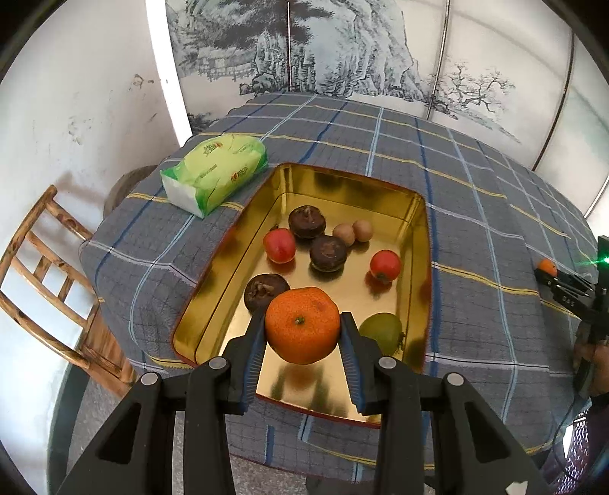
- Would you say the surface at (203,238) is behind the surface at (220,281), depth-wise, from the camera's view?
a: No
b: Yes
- b
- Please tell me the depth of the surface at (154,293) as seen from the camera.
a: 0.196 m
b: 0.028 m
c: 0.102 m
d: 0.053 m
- a
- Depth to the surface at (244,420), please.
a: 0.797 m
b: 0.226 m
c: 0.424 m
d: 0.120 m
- b
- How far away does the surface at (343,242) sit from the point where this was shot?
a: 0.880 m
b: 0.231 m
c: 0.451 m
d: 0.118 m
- b
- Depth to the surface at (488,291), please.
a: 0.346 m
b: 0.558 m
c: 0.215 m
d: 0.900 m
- c
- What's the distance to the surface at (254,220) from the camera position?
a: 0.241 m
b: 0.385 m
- a
